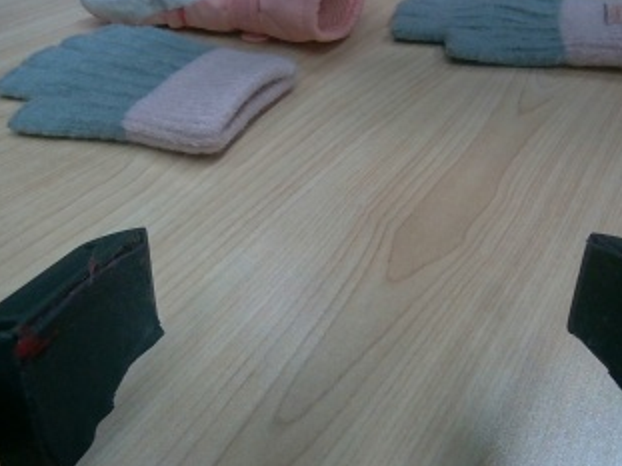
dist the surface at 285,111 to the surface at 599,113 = 16 cm
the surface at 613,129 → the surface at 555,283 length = 11 cm
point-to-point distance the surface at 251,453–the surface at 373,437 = 3 cm
